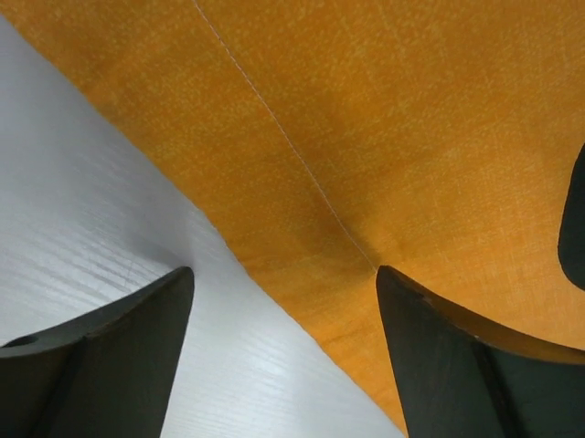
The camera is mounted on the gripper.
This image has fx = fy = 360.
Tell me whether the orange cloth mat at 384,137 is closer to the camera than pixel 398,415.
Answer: Yes
